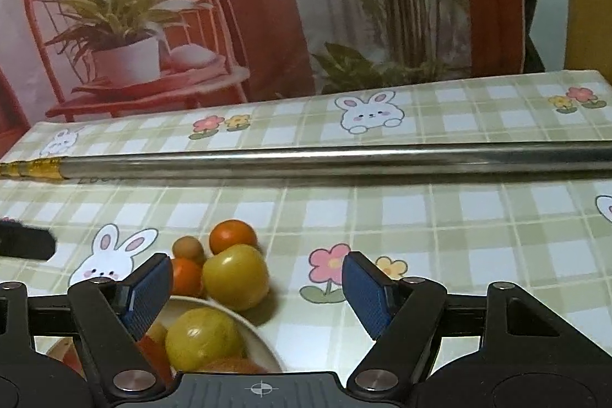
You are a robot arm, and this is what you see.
gripper opening for the yellow-green fruit at pixel (234, 277):
4 cm
